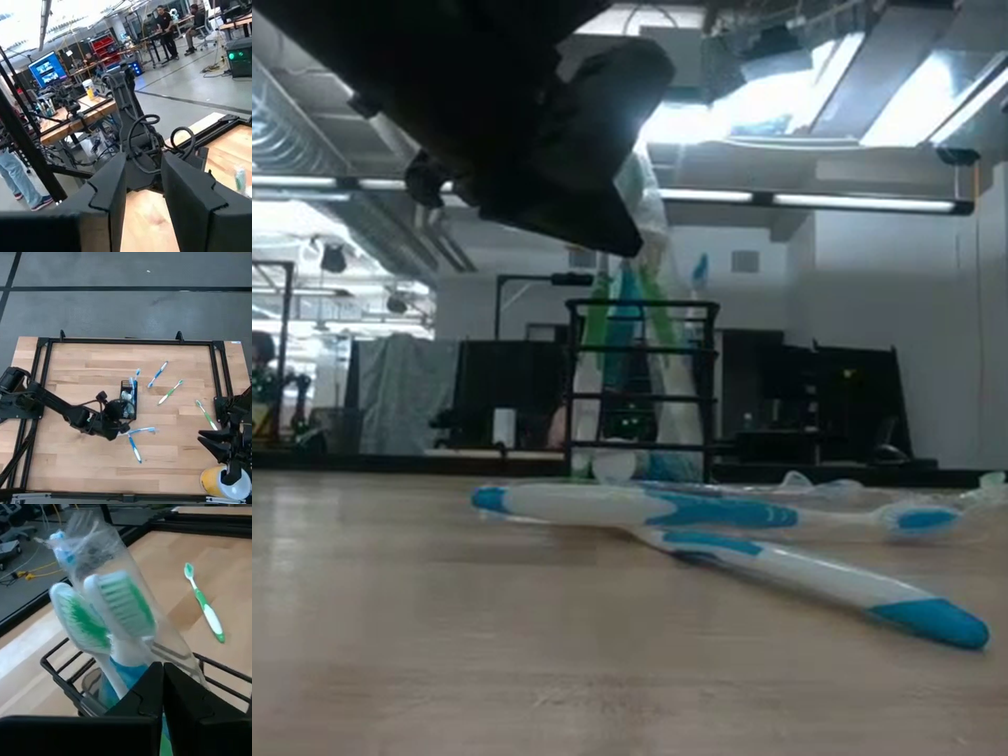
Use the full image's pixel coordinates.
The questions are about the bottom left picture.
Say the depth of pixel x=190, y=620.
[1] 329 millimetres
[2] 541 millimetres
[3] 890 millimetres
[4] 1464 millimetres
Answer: 1
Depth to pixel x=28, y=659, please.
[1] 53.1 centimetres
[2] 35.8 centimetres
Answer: 2
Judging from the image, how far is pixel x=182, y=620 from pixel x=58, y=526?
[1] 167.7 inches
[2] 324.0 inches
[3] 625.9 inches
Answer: 1
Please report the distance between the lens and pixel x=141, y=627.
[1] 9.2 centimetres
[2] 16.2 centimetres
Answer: 1
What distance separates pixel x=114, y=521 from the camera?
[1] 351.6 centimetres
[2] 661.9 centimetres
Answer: 1
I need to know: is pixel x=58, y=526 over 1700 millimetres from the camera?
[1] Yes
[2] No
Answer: 1
